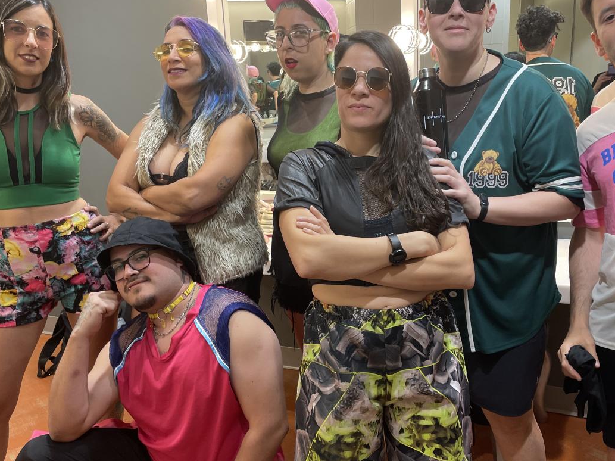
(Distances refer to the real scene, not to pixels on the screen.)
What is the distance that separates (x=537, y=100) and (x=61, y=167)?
154 cm

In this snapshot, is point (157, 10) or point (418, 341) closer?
point (418, 341)

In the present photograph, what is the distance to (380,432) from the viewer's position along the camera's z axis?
143cm

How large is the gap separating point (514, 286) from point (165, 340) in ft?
3.26

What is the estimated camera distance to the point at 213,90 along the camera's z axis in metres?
1.98

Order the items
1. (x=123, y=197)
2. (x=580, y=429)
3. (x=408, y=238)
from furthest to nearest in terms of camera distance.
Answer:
1. (x=580, y=429)
2. (x=123, y=197)
3. (x=408, y=238)

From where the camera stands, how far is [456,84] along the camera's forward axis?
1611 mm

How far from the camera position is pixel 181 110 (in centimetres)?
206

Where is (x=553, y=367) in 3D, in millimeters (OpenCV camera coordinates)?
(1266, 701, 2913)

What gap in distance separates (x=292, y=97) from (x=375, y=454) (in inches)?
52.9

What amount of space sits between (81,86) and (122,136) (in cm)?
176

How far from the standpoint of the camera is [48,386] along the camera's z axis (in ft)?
11.2

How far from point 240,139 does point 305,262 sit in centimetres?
72

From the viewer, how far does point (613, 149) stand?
4.81 ft

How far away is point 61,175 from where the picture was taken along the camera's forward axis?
6.76 ft

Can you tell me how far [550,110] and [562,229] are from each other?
4.92 feet

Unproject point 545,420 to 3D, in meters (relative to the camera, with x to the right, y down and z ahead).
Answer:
(1.15, 0.92, 2.74)

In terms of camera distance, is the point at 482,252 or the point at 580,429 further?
the point at 580,429

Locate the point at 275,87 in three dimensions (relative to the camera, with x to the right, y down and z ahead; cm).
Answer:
(-16, -73, 306)

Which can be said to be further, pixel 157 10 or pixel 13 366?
pixel 157 10

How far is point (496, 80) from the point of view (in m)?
1.57

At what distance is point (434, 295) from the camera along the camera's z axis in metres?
1.44

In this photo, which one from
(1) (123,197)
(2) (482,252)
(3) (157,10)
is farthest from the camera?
(3) (157,10)
